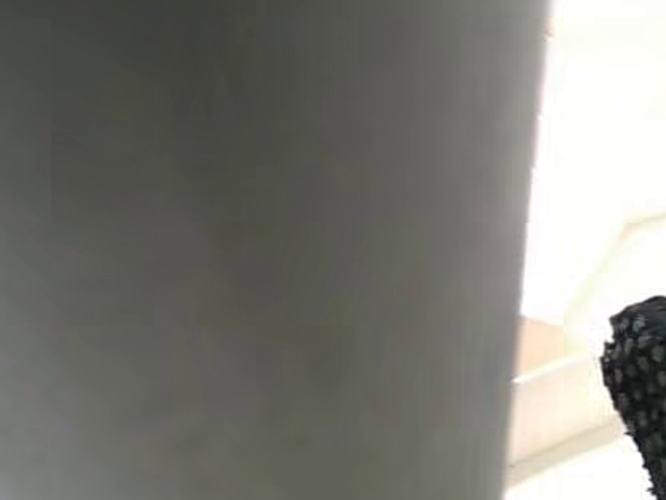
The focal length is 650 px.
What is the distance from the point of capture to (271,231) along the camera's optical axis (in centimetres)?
5.0

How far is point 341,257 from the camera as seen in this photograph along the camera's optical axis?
0.051 meters

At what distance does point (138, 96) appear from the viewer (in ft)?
0.159

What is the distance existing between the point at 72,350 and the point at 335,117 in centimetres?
2.9

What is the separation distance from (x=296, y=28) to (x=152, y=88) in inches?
0.45

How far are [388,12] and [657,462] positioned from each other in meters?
0.065

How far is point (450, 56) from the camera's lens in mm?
57

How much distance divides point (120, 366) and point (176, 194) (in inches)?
0.59

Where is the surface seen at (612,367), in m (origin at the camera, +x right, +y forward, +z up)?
(0.040, 0.091, -0.017)

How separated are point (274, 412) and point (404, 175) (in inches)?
0.89

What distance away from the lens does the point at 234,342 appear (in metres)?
0.051

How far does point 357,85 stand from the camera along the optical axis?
2.05 inches

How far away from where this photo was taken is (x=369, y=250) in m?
0.052

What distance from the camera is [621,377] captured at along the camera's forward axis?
8.8 cm

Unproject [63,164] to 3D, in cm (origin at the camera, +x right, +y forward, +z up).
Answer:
(-2.0, 5.0, 0.6)

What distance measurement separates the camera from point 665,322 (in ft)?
0.268

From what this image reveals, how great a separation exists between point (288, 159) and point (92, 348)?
0.022 metres

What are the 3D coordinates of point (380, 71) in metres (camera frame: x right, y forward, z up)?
(0.004, 0.053, 0.014)
